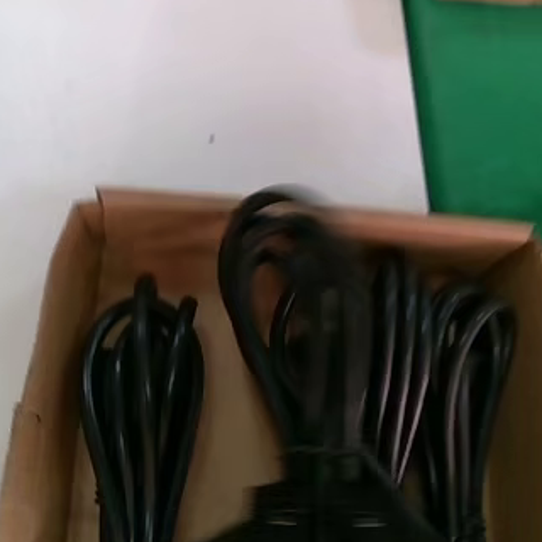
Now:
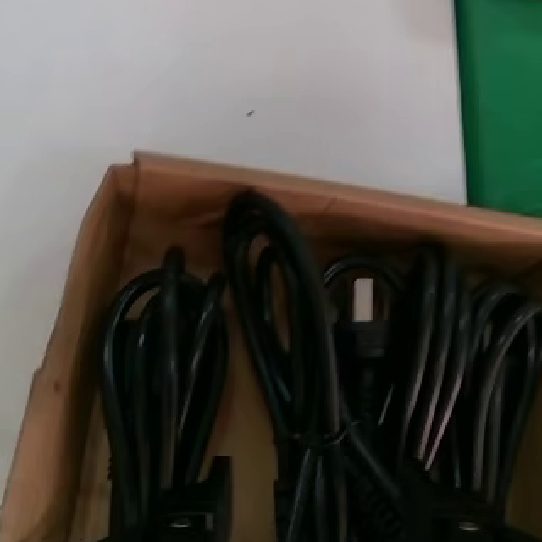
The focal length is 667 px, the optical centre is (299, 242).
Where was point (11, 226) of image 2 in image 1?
out of view
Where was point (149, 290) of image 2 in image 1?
[122, 318]
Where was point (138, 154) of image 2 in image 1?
[100, 190]
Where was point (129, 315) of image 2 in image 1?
[105, 344]
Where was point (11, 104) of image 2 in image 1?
out of view
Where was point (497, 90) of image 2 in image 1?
[450, 96]
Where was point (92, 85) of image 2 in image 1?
[56, 122]
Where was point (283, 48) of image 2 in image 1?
[239, 71]
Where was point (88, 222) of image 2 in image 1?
[58, 258]
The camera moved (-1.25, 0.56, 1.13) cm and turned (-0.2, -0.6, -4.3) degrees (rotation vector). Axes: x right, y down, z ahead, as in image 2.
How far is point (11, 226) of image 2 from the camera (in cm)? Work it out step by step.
In image 1: out of view, so can't triangulate
Estimated depth ≈ 27.5 cm
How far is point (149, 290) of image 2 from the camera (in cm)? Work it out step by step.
In image 1: (122, 318)
Lens distortion: small
Without the rotation = (122, 318) rotated by (0.2, 0.6, 4.3) degrees = (124, 302)
Shift in x = 124 - 149 = -25 px
Pixels from centre = 124 - 299 = -175 px
Depth = (focal length · move right - pixels from centre · move ahead) / shift = (667 · (-1.25) - (-175) · 1.13) / (-25) = (-833.75 - (-197.75)) / (-25) = -636 / (-25) = 25.4 cm
